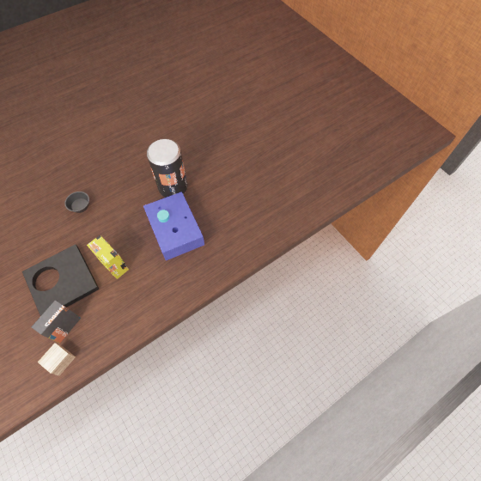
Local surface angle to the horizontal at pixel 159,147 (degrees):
0
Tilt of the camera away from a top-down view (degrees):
27
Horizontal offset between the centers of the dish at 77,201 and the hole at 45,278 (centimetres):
17.6
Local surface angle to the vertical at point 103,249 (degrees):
90
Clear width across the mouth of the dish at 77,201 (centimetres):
4.7
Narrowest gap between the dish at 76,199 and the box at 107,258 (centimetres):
11.5
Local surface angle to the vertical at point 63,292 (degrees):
90
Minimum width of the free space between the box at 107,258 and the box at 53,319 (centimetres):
9.5
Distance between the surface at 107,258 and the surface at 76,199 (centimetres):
22.2
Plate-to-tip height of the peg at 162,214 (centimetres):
1.0
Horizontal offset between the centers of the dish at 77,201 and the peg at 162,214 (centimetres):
20.0
